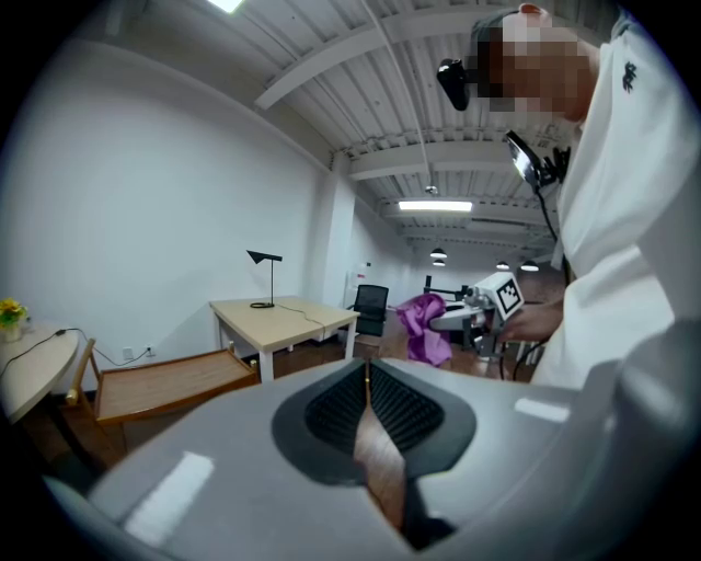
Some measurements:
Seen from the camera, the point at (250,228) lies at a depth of 1.39 m.
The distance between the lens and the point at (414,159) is 1.69 m.
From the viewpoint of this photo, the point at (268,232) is 1.58 m away.
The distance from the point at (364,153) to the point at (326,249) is 1.54 m.
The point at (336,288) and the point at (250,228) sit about 1.38 m from each other.
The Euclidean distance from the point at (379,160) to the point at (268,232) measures 1.71 m.
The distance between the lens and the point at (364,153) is 2.09 m.
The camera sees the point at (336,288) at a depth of 2.37 m.
